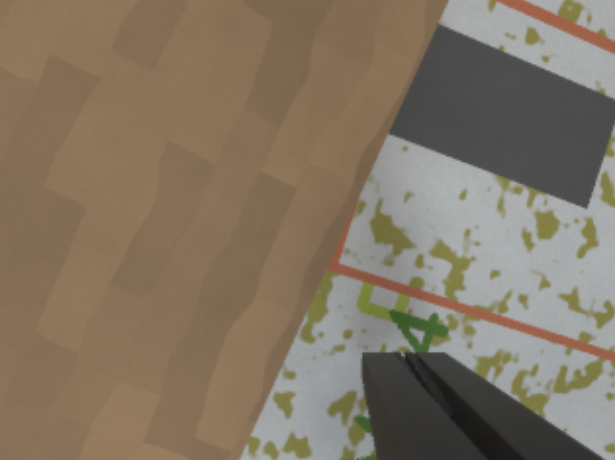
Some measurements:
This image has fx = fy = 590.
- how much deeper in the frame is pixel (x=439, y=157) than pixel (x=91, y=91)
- 0.8 in.
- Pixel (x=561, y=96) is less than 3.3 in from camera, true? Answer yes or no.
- No.
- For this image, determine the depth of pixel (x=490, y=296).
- 5.6 in.
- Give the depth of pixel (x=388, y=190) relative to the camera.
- 5.3 in.
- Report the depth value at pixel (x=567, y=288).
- 5.8 in.
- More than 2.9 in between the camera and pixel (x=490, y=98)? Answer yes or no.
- Yes.
